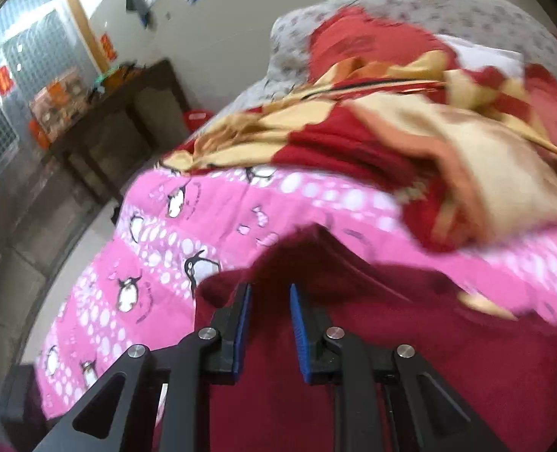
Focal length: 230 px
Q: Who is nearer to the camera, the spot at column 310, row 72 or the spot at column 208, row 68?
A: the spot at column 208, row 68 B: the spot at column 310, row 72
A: B
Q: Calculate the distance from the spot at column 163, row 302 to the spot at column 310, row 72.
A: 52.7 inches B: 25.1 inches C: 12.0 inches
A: B
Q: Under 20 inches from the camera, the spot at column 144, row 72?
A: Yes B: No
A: B
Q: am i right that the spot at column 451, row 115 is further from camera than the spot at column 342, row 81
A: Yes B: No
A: B
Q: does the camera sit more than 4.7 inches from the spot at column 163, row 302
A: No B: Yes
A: B
